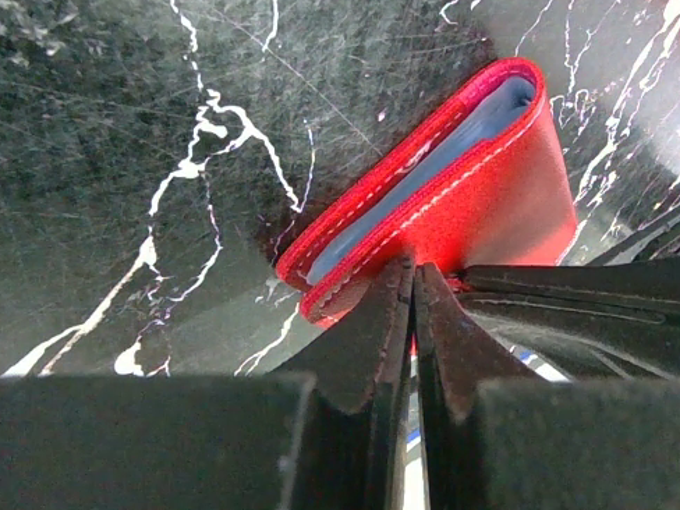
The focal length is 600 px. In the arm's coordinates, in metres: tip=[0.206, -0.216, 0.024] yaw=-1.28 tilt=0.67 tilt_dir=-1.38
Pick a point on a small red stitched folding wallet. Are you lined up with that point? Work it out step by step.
Small red stitched folding wallet: pixel (461, 204)
Where the gripper would land if it went straight down: (375, 229)
Gap right in the picture ~ 0.015 m
Gap up in the picture ~ 0.015 m
Picture right, in the arm's axes = (cos(yaw), sin(yaw)) = (cos(-1.28), sin(-1.28)) = (0.287, -0.958)
Picture up, in the arm's axes = (-sin(yaw), cos(yaw)) = (0.958, 0.287)
Move = gap right * picture right + gap up * picture up = 0.015 * (0.287, -0.958) + 0.015 * (0.958, 0.287) = (0.019, -0.010) m
New position = tip + move = (0.206, -0.216) + (0.019, -0.010) = (0.225, -0.226) m
Length of the move = sqrt(0.019**2 + (-0.010)**2) = 0.021 m
Lined up (within 0.02 m)? 0.021 >= 0.02, so no
